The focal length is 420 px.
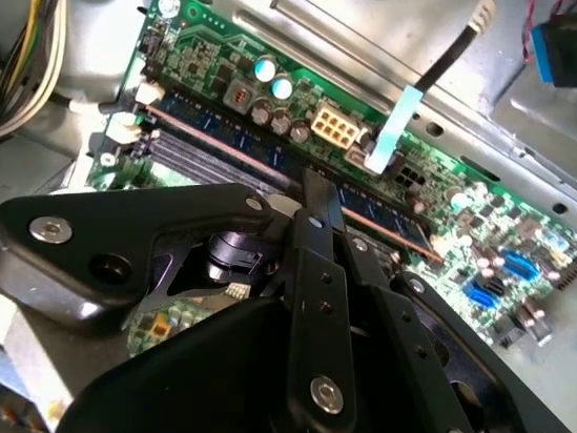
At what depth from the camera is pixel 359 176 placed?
7.62 inches

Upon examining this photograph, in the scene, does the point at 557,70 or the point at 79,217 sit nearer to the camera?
the point at 79,217

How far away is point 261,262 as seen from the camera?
0.370ft

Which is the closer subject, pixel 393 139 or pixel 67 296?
pixel 67 296

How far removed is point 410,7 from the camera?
6.78 inches

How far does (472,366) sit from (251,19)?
0.484 feet

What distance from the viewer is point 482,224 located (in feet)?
0.69

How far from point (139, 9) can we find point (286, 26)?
6.0cm

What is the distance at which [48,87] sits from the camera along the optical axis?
17.1 cm

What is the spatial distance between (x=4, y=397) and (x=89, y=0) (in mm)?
208

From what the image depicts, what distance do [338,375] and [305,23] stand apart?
5.93 inches

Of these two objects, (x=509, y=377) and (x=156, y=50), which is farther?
(x=156, y=50)

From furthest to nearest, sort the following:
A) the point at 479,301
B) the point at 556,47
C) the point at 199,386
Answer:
the point at 479,301 → the point at 556,47 → the point at 199,386

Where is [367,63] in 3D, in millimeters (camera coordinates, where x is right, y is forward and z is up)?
(35, 182, 68)

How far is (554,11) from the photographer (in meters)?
0.17

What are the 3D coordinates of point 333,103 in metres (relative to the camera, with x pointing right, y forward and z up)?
(0.019, 0.176, 0.048)

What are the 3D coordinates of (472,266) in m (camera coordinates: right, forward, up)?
(0.099, 0.222, -0.027)

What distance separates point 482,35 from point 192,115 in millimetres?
129

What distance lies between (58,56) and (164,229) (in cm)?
12.8

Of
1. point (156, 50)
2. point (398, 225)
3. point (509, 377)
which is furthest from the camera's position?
point (398, 225)

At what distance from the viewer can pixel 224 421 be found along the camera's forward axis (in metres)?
0.06

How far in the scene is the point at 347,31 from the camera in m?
0.18

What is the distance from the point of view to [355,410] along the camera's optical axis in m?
0.06
